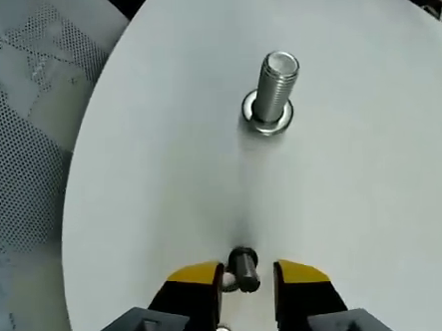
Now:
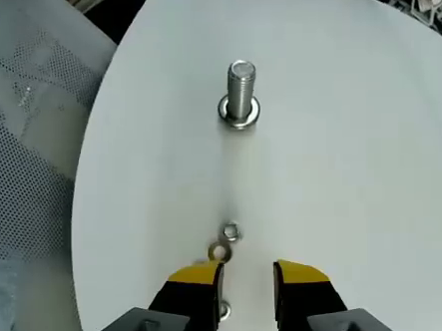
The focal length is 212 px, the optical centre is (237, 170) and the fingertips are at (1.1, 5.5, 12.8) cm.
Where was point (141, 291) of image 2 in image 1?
[136, 298]
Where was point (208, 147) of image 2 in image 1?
[225, 151]
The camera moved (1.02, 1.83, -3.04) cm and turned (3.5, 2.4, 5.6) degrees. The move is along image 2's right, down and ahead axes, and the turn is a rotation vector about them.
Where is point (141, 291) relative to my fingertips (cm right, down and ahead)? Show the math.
Match in image 1: (136, 298)
Lens distortion: too large to triangulate
Depth ≈ 14.9 cm
Right of the camera ≈ -8.4 cm
Down from the camera ≈ 10.6 cm
Offset = (right, down, depth) − fingertips = (-8.4, 10.6, 14.9) − (1.1, 5.5, 12.8) = (-9.5, 5.1, 2.1) cm
If I closed now, would that point be between the fingertips? no
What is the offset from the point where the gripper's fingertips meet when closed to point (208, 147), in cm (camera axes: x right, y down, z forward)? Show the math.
Match in image 1: (225, 151)
Lens distortion: small
Without the rotation = (225, 151) rotated by (-3.5, -2.4, -5.6) degrees = (215, 166)
Shift in y = 166 − 147 = 19 px
Pixels from centre = 166 − 170 = -4 px
Depth = (focal length × move down − pixels from centre × move ahead) / shift = (212 × 1.83 − (-4) × (-3.04)) / 19 = (387.96 − 12.16) / 19 = 375.8 / 19 = 19.8 cm
Right of the camera = (x − centre x) × depth / focal length = (208 − 237) × 19.8 / 212 = -2.7 cm
Down from the camera = (y − centre y) × depth / focal length = (147 − 170) × 19.8 / 212 = -2.1 cm
Offset = (right, down, depth) − fingertips = (-2.7, -2.1, 19.8) − (1.1, 5.5, 12.8) = (-3.8, -7.6, 7.0) cm
If I closed now, would that point be between the fingertips? no
